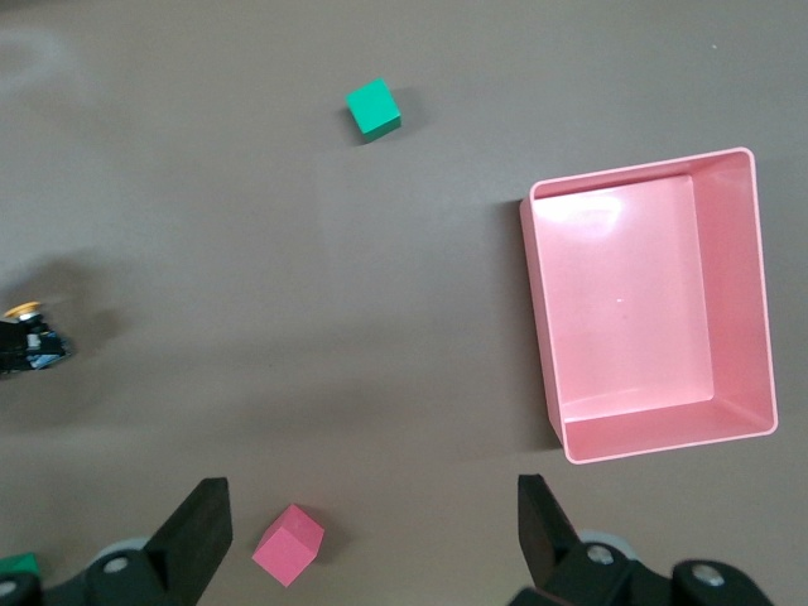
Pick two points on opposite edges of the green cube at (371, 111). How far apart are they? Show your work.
Physical span ≈ 4.9 cm
Edge pixels: (356, 119), (394, 100)
Span in pixels = √((394 − 356)² + (119 − 100)²) = 42 px
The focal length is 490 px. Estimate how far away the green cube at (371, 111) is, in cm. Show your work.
Depth = focal length × physical span ÷ span in pixels = 490 × 4.9 ÷ 42 = 57.2 cm
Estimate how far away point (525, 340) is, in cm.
64.0
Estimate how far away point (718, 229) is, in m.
0.593
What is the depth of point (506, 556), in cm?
67.2
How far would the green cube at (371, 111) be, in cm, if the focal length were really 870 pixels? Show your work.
Depth = focal length × physical span ÷ span in pixels = 870 × 4.9 ÷ 42 = 101.5 cm
